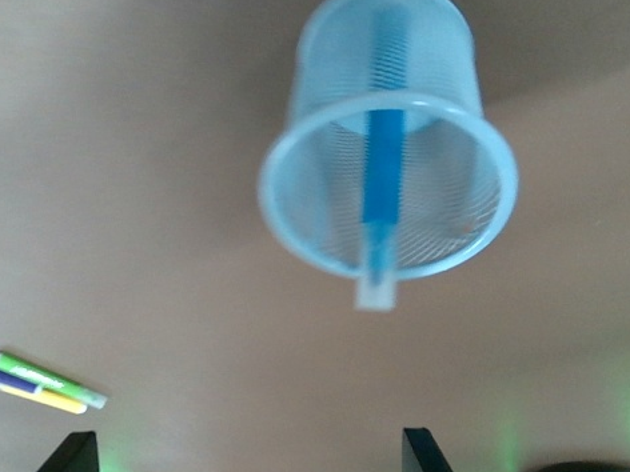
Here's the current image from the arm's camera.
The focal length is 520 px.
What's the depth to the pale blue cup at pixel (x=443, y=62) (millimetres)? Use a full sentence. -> The pale blue cup at pixel (x=443, y=62) appears at a camera distance of 184 millimetres.
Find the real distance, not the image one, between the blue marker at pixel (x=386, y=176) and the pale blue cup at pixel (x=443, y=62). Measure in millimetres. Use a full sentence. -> Measured in 3D, the distance from the blue marker at pixel (x=386, y=176) to the pale blue cup at pixel (x=443, y=62) is 52 millimetres.
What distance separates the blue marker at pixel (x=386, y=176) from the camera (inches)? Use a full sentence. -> The camera is separated from the blue marker at pixel (x=386, y=176) by 8.6 inches.
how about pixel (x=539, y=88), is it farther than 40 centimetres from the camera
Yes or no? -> no
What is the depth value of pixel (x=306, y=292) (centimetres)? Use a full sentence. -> Pixel (x=306, y=292) lies at roughly 39.6 centimetres from the camera.
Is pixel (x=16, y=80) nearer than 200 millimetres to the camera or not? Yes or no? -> no
